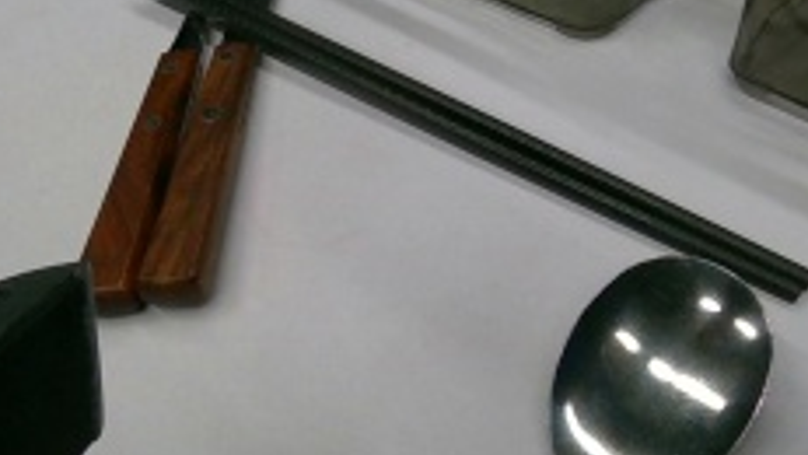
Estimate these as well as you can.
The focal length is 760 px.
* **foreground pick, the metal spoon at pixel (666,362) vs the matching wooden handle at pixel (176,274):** the metal spoon
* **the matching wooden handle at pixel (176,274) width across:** 1.5 cm
